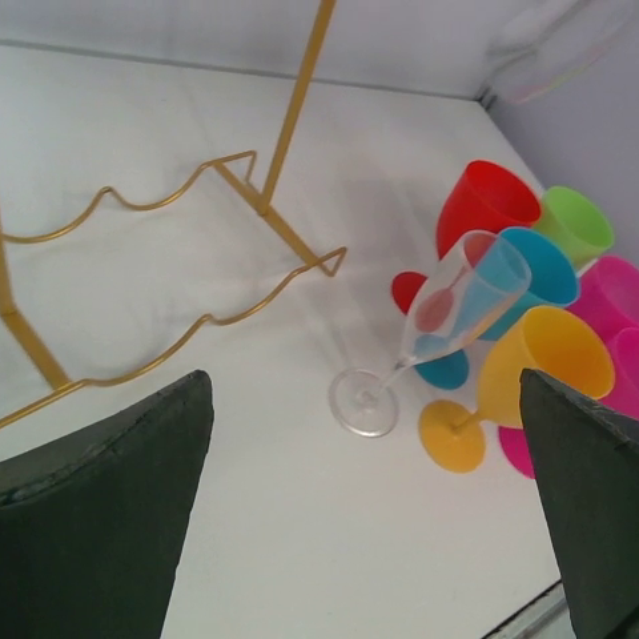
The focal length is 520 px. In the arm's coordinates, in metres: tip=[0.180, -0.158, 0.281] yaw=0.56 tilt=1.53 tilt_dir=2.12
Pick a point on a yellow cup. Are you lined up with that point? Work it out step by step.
Yellow cup: pixel (550, 340)
Going straight down, the gripper lands at: (202, 571)
Offset right in the image ~ 0.220 m
Offset up in the image ~ 0.163 m
Image right, in the arm's axes = (cos(yaw), sin(yaw)) = (cos(0.56), sin(0.56)) = (0.847, 0.531)
Image up, in the arm's axes = (-sin(yaw), cos(yaw)) = (-0.531, 0.847)
Move = offset right * image right + offset up * image up = 0.220 * (0.847, 0.531) + 0.163 * (-0.531, 0.847) = (0.100, 0.255) m
New position = tip + move = (0.180, -0.158) + (0.100, 0.255) = (0.280, 0.097) m
Distance to move = sqrt(0.100**2 + 0.255**2) = 0.274 m
Lined up (within 0.02 m)? 0.274 >= 0.02, so no
